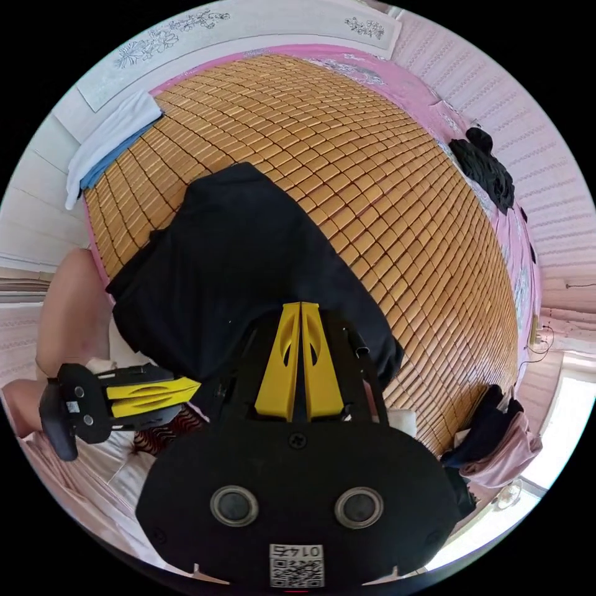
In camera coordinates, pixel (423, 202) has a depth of 206 mm.
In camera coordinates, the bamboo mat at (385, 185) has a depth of 197 mm.
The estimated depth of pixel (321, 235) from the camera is 178 mm.
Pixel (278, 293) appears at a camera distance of 176 mm.
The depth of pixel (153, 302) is 161 mm.
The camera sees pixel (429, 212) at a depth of 208 mm.
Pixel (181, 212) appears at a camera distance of 163 mm.
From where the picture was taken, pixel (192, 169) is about 165 mm away.
